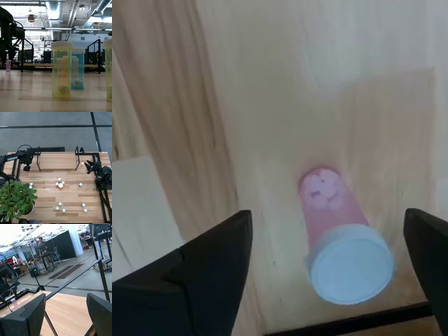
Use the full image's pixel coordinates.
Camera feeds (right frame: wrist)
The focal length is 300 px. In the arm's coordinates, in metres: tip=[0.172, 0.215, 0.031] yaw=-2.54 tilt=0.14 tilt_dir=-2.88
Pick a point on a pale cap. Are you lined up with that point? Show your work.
Pale cap: at (351, 271)
Going straight down, the gripper lands at: (328, 223)
Gap right in the picture ~ 0.002 m
Gap up in the picture ~ 0.000 m
Picture right, in the arm's axes = (cos(yaw), sin(yaw)) = (cos(-2.54), sin(-2.54)) = (-0.824, -0.566)
Picture up, in the arm's axes = (-sin(yaw), cos(yaw)) = (0.566, -0.824)
Move = gap right * picture right + gap up * picture up = 0.002 * (-0.824, -0.566) + 0.000 * (0.566, -0.824) = (-0.002, -0.001) m
Goal = tip + move = (0.172, 0.215) + (-0.002, -0.001) = (0.170, 0.214) m
Length of the move = sqrt((-0.002)**2 + (-0.001)**2) = 0.002 m
Lined up (within 0.02 m)? 0.002 < 0.02, so yes
